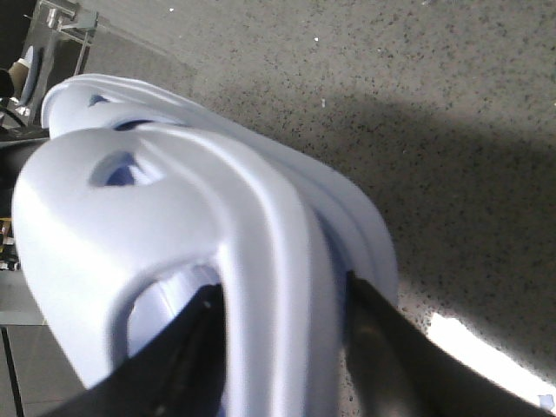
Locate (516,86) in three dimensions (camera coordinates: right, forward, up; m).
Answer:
(0.138, 0.246, 0.064)

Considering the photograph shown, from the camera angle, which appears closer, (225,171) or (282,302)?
(282,302)

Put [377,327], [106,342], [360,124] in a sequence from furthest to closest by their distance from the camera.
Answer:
[360,124] → [106,342] → [377,327]

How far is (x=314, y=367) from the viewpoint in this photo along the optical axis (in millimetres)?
97

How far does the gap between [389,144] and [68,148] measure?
0.224m

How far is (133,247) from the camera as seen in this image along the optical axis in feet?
0.352

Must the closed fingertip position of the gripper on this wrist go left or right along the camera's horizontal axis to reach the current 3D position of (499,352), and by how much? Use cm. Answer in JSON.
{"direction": "right", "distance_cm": 11.3}

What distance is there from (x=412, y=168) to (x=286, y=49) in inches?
7.99

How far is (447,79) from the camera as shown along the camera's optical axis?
0.281m

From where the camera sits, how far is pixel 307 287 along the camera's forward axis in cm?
9.9

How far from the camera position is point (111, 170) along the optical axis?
0.424 feet

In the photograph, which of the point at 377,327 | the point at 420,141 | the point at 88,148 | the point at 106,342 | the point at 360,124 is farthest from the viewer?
the point at 360,124

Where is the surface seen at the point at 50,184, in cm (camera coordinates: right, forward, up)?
(-6.6, 12.6, 0.4)

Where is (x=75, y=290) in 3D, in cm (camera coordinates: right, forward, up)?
(-5.3, 11.5, -2.5)

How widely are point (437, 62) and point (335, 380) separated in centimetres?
24.6

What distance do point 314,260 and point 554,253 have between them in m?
0.172

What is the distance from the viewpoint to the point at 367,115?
32.5 centimetres

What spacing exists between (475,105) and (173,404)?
0.254m

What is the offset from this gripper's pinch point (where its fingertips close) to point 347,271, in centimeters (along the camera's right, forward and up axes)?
(1.8, 0.7, 1.1)

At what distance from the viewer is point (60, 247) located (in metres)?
0.116

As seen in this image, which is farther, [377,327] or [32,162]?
[32,162]

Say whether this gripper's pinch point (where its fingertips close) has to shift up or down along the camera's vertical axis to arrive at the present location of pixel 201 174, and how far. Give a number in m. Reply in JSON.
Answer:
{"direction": "up", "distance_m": 0.039}

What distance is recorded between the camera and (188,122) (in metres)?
0.156

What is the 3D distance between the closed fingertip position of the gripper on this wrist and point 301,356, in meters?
0.022

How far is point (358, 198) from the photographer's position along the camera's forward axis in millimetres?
133

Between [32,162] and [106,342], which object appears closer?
[106,342]
